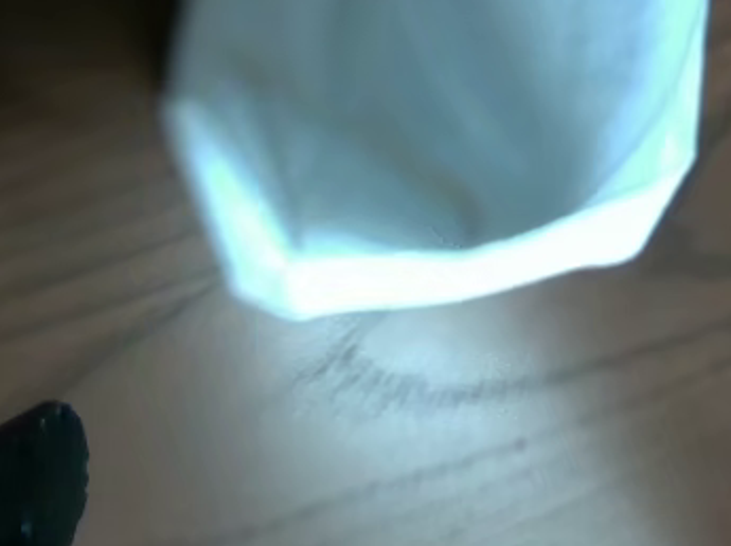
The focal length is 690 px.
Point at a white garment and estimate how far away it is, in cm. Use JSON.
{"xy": [433, 104], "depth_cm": 17.0}
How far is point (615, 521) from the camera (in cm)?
21.5
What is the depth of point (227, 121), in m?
0.160
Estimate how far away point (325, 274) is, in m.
0.175
